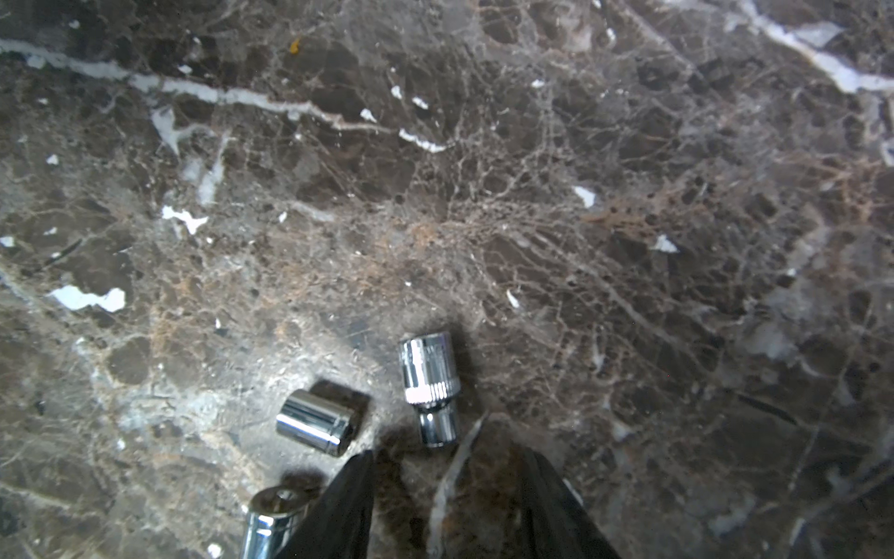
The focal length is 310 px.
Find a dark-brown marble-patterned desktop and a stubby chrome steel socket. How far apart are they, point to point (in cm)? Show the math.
Dark-brown marble-patterned desktop: pixel (605, 202), depth: about 10.4 cm
Stubby chrome steel socket: pixel (430, 382), depth: about 9.1 cm
Difference across the image: about 7.7 cm
Depth difference = 10.4 - 9.1 = 1.3 cm
Straight-line distance = sqrt(difference across the image^2 + depth difference^2) = sqrt(7.7^2 + 1.3^2) = 7.8 cm
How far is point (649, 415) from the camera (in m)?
0.10
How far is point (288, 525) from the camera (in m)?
0.09
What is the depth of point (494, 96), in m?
0.11
